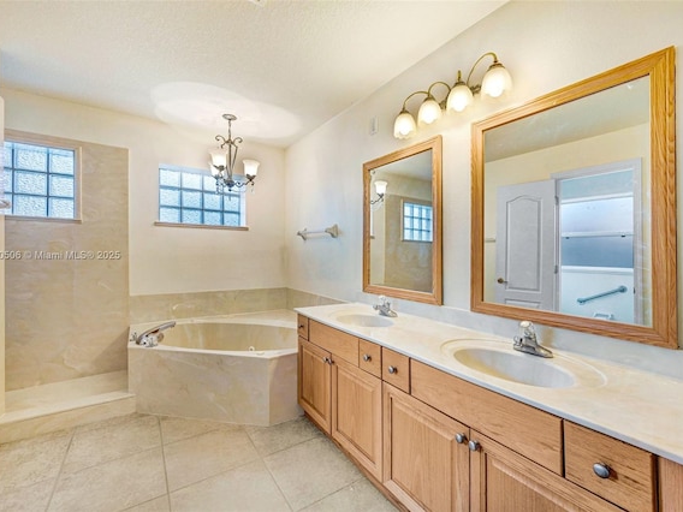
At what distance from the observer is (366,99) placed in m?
2.49

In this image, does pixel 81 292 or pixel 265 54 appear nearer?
pixel 265 54

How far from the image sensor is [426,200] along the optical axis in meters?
1.97

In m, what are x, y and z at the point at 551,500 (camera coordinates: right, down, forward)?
(0.60, 0.70, 0.87)

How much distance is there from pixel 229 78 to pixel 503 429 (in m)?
2.60

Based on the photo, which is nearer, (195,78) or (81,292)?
(195,78)

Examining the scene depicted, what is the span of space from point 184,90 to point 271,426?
260 centimetres

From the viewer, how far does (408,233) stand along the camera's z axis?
2140 millimetres

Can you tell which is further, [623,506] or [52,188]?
[52,188]

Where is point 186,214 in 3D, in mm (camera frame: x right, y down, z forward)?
(-1633, -440, 3382)

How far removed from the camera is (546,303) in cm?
137

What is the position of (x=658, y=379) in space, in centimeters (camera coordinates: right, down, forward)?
(106, 41, 102)

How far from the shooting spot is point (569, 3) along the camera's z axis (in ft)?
4.25

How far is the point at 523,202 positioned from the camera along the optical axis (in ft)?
4.84

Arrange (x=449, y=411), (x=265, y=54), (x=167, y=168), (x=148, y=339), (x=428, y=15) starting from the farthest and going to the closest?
(x=167, y=168), (x=148, y=339), (x=265, y=54), (x=428, y=15), (x=449, y=411)

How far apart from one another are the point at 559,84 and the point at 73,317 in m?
3.85

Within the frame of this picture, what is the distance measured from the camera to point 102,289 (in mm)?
2934

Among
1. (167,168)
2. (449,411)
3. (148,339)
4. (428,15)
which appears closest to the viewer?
(449,411)

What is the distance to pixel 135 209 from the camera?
9.97 ft

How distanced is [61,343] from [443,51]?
372 centimetres

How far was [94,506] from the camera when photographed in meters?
1.56

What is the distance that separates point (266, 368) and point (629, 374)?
200 centimetres

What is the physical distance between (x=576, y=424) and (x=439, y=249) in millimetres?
1151
